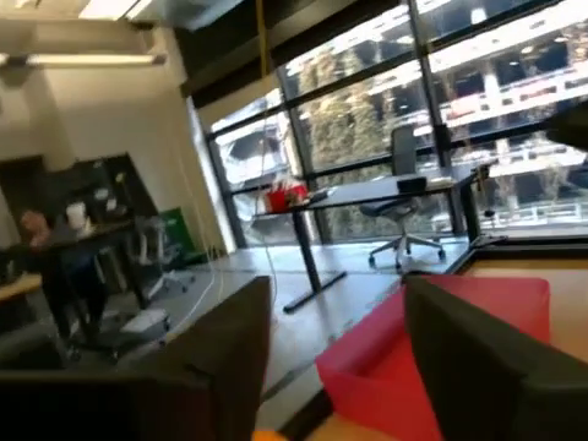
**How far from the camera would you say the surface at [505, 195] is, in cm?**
Looks like 278cm.

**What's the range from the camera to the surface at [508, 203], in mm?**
Estimated at 2778mm.

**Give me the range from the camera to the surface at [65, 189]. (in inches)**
I'd say 120in.

